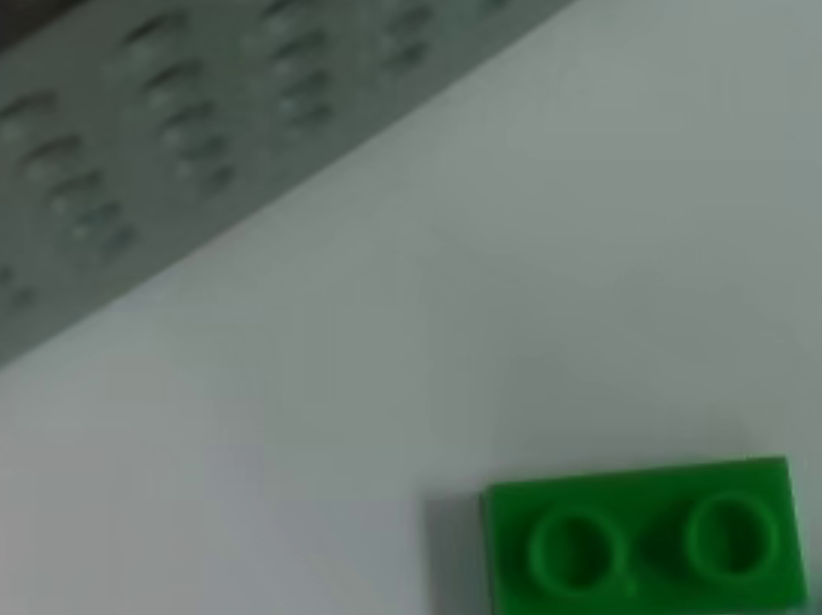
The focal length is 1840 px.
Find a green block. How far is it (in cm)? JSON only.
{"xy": [644, 546], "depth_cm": 18.8}
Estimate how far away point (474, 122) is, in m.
0.202
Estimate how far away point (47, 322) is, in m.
0.175
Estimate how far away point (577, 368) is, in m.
0.199
